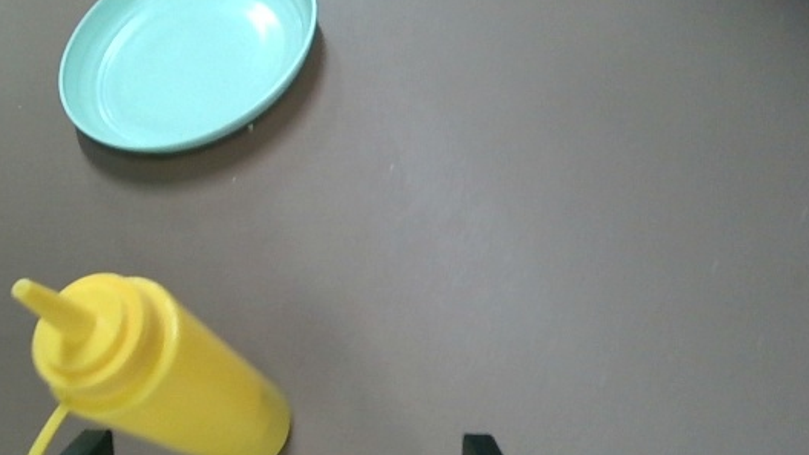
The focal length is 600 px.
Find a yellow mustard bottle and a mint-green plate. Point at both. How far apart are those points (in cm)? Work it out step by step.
Yellow mustard bottle: pixel (123, 354), depth ≈ 17.4 cm
Mint-green plate: pixel (198, 40), depth ≈ 45.0 cm
Difference across the image ≈ 18.6 cm
Depth difference = 45.0 - 17.4 = 27.6 cm
Straight-line distance = sqrt(difference across the image^2 + depth difference^2) = sqrt(18.6^2 + 27.6^2) = 33.3 cm
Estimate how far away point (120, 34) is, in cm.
46.9
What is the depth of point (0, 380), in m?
0.36
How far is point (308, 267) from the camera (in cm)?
34.3
